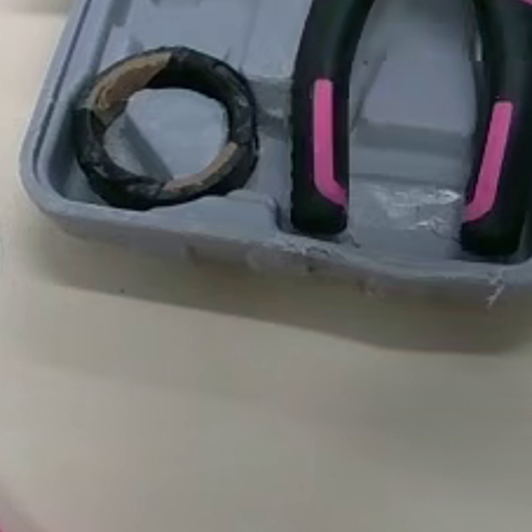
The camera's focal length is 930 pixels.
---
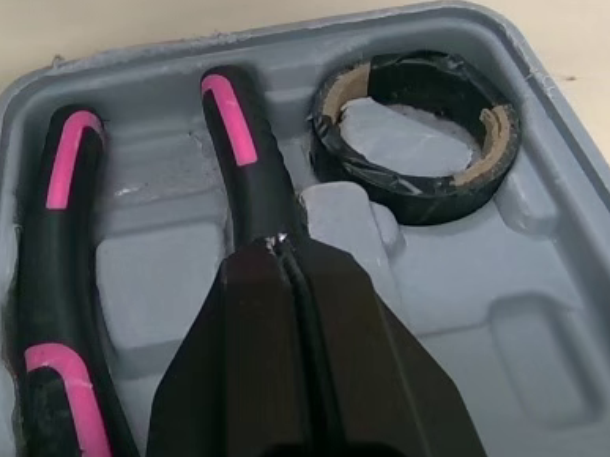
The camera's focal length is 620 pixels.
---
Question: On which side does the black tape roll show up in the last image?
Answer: right

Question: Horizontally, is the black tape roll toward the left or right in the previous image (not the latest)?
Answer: left

